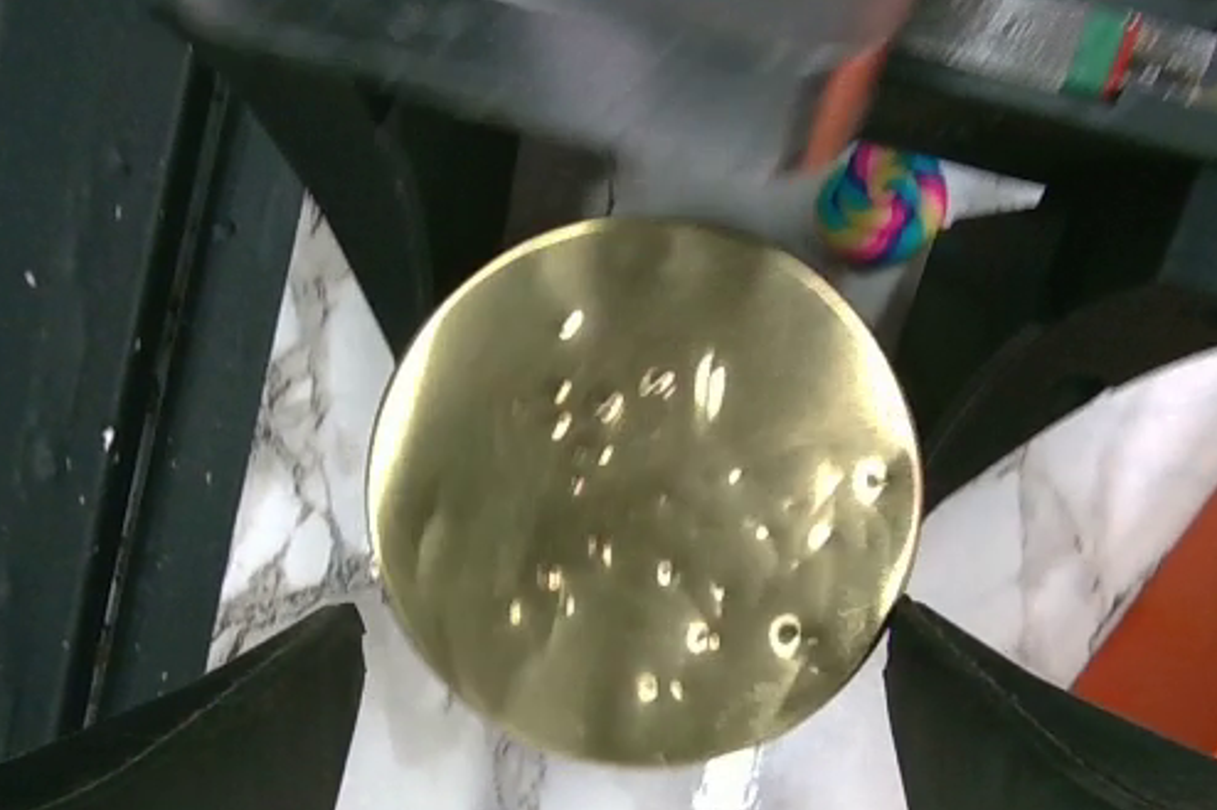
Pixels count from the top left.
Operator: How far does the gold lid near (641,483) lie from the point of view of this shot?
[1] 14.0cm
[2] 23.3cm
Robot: 1
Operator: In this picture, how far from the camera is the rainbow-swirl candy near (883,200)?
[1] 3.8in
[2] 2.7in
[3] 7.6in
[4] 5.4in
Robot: 3
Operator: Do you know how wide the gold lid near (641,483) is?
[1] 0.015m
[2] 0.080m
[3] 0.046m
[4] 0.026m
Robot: 2
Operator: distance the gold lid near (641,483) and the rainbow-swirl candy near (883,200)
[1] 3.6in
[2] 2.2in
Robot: 1
